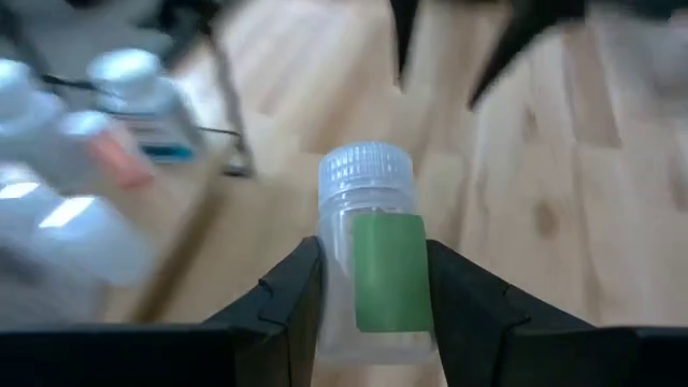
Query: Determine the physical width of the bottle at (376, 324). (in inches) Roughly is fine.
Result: 1 in.
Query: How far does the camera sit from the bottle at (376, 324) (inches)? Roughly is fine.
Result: 3 in.
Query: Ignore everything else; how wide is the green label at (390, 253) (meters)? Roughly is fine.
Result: 0.02 m.
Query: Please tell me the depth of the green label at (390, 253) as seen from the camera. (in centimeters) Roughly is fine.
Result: 9 cm.
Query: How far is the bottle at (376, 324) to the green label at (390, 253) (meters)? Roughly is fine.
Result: 0.02 m.
